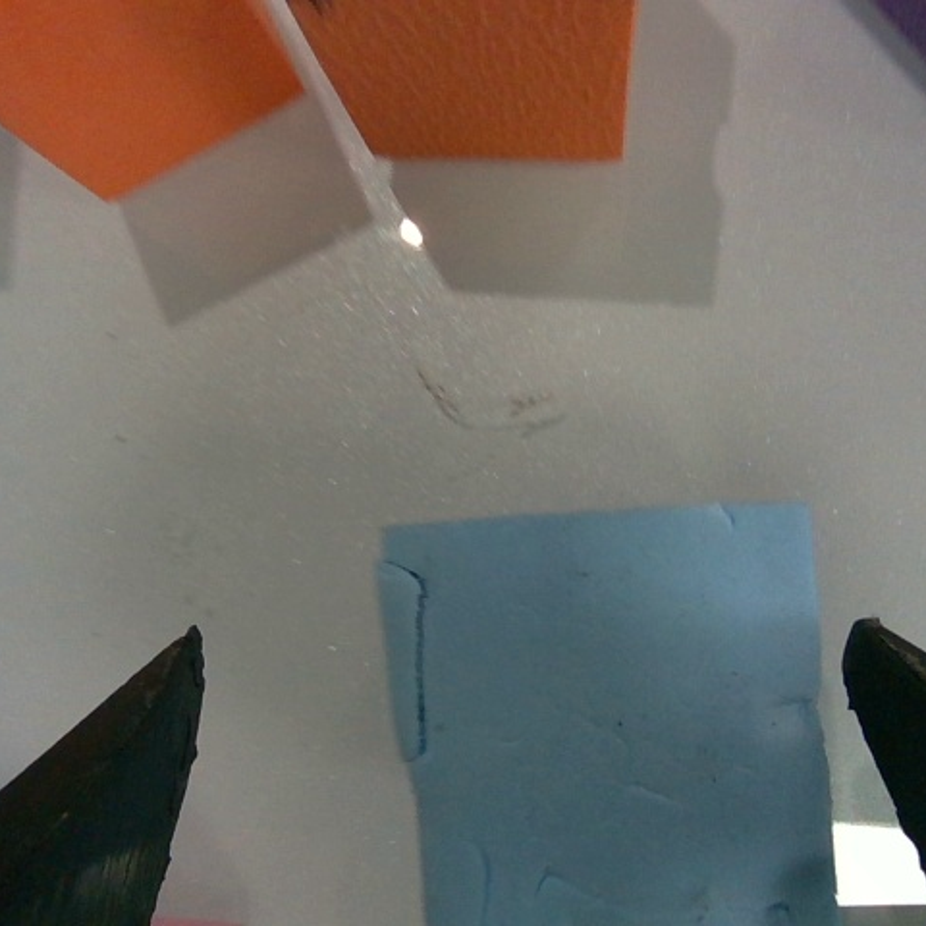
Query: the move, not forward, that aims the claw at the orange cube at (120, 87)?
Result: 7.6 cm to the left and 5.9 cm up, then it's aligned.
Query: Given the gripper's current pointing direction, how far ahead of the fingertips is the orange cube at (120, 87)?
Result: Still 11.2 cm.
